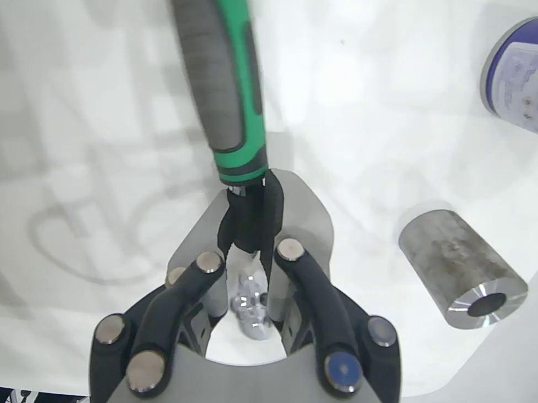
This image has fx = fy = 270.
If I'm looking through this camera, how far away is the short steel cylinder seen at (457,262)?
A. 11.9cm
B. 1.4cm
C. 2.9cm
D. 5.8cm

A

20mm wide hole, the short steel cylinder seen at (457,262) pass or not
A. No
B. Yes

A

